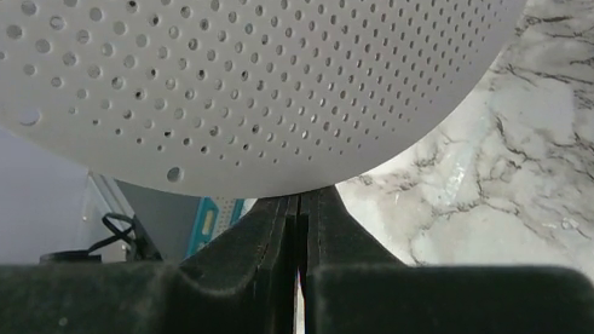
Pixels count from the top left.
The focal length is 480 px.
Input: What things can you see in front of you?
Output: I can see a pale piece full of holes, my dark gripper fingers, a marble-patterned surface, a blue-green strip and a black cable.
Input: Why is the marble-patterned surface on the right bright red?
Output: It isn't red; the marble-patterned surface is whitish with darker grey-brown veins.
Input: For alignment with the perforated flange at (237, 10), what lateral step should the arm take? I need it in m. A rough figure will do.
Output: Left by 0.01 meters.
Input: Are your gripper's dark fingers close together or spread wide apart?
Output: They are close together, with only a narrow gap between their tips.
